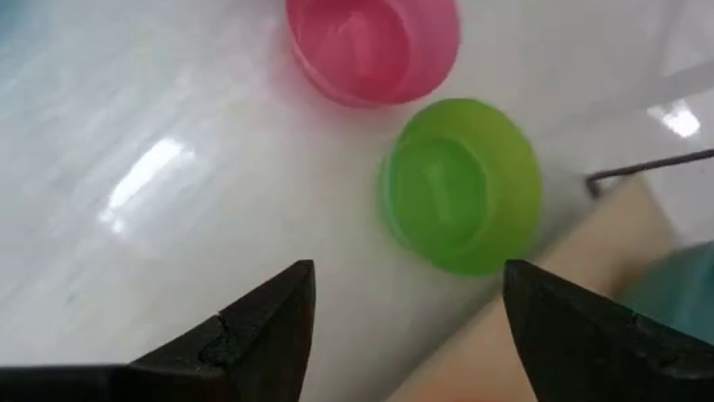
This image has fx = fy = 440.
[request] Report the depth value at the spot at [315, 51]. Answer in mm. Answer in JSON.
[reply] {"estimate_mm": 315}
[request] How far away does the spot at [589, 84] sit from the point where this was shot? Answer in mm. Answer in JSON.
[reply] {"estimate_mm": 410}
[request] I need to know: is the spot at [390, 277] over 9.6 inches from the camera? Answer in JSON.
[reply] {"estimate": true}
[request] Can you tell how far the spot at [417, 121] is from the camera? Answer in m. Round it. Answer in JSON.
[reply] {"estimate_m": 0.31}
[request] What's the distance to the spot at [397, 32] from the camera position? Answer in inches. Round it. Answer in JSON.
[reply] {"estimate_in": 13}
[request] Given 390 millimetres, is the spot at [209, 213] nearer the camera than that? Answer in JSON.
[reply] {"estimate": true}
